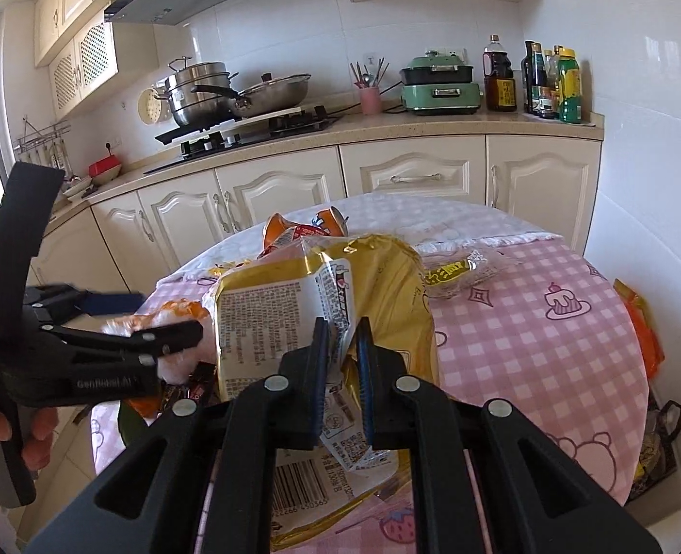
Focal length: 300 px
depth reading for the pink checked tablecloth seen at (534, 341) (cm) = 20.3
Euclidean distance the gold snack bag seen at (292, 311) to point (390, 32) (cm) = 132.7
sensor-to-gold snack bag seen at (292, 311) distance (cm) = 12.3
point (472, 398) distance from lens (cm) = 18.1
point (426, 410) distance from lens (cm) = 6.8
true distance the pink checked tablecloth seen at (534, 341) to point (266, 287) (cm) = 21.0
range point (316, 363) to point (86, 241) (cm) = 149.7
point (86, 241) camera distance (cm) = 100.9
